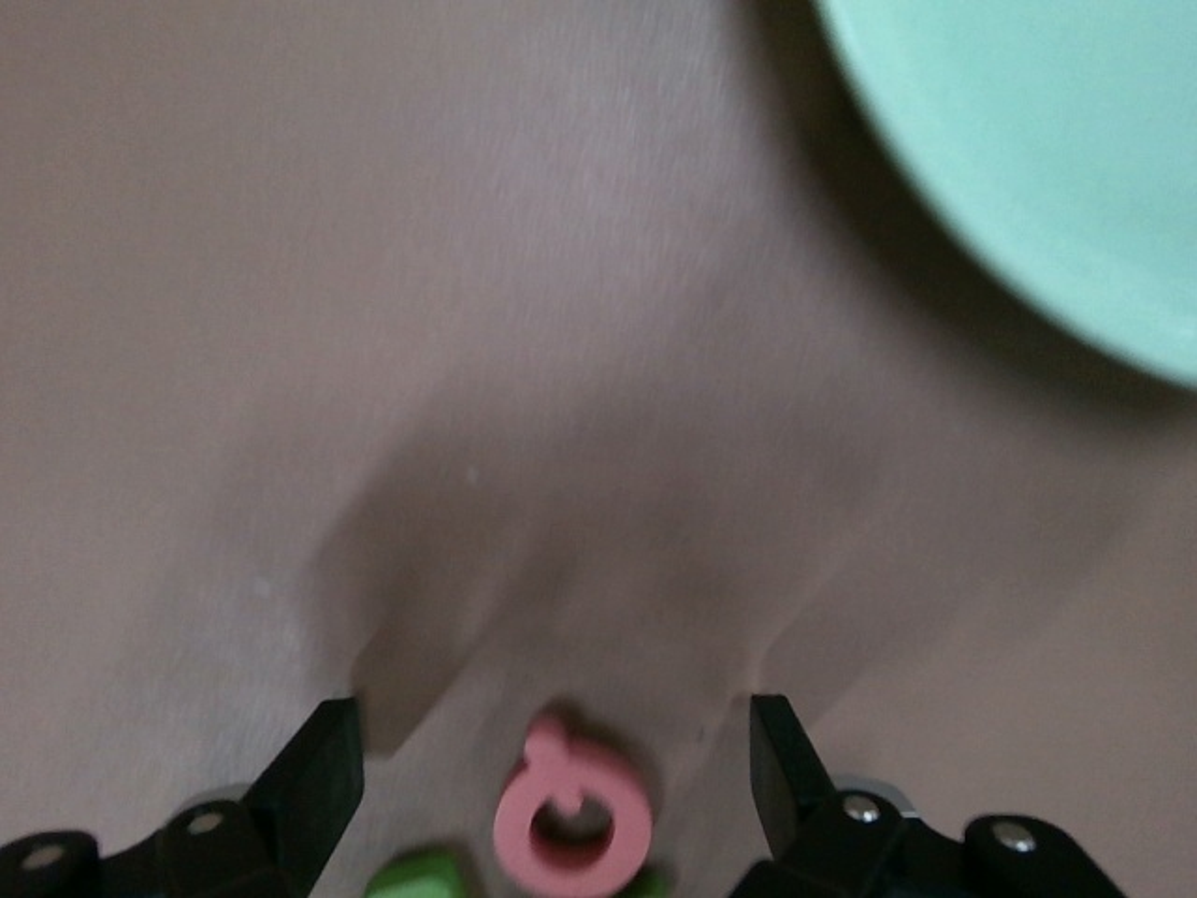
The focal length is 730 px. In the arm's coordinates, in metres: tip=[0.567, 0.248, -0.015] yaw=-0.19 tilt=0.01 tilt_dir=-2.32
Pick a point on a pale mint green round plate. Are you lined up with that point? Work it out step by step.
Pale mint green round plate: pixel (1037, 116)
Spot straight below the gripper: (555, 715)
Error right in the image ≈ 0.093 m
Error up in the image ≈ 0.125 m
Image right, in the arm's axes = (cos(yaw), sin(yaw)) = (cos(-0.19), sin(-0.19)) = (0.982, -0.189)
Image up, in the arm's axes = (-sin(yaw), cos(yaw)) = (0.189, 0.982)
Move = error right × image right + error up × image up = 0.093 × (0.982, -0.189) + 0.125 × (0.189, 0.982) = (0.115, 0.105) m
New position = tip + move = (0.567, 0.248) + (0.115, 0.105) = (0.682, 0.353) m
Length of the move = √(0.115² + 0.105²) = 0.156 m
Lined up (within 0.02 m)? 0.156 ≥ 0.02, so no
